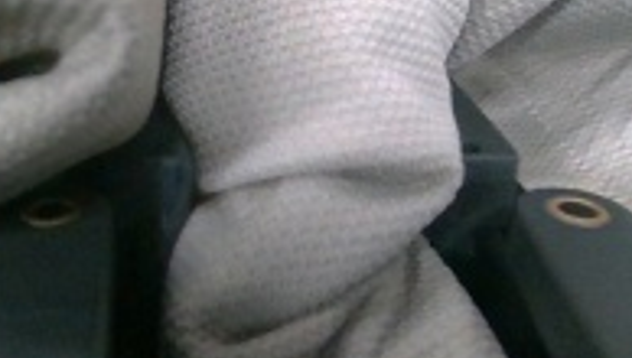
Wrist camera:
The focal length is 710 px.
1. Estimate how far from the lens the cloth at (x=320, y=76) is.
Roughly 2.9 inches
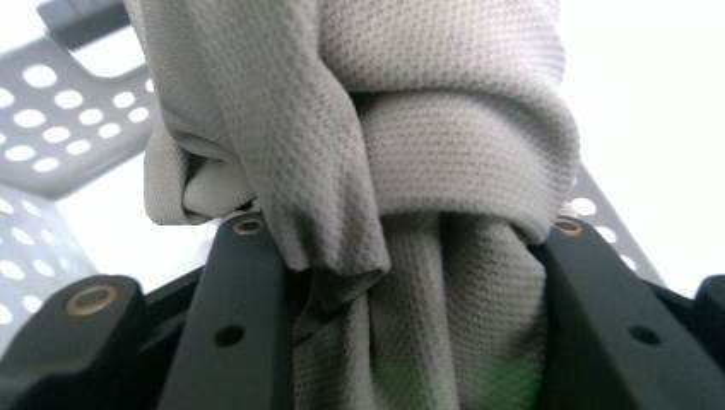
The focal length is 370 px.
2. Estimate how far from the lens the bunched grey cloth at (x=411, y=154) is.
Roughly 2.4 inches
